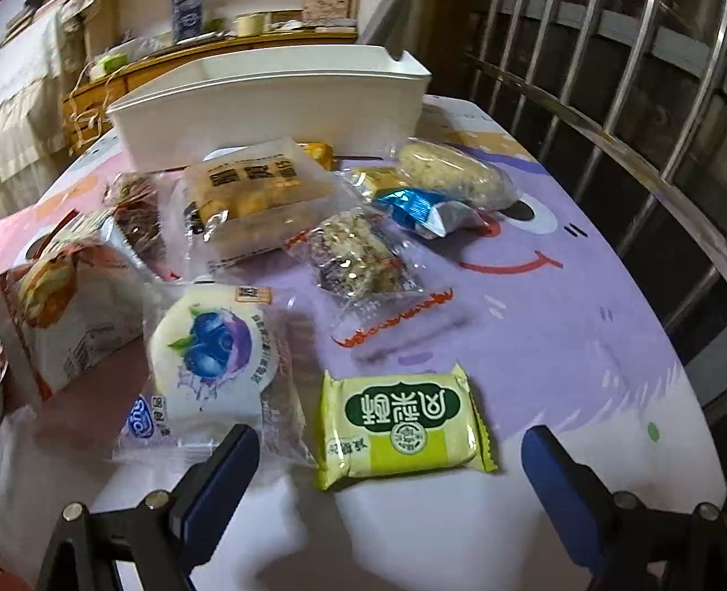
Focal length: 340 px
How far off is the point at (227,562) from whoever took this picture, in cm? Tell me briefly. Looking through the camera, the point at (227,562) is about 9.5 centimeters away.
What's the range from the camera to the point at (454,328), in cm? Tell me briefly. Seen from the camera, the point at (454,328) lies at a depth of 17.6 centimeters.
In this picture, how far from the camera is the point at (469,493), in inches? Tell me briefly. The z-distance from the camera to the point at (469,493) is 4.7 inches.
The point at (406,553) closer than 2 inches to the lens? nope
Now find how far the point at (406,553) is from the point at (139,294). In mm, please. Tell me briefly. Taking depth into account, the point at (139,294) and the point at (406,553) are 175 millimeters apart.
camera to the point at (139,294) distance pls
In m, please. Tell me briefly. The depth of the point at (139,294) is 0.154 meters.
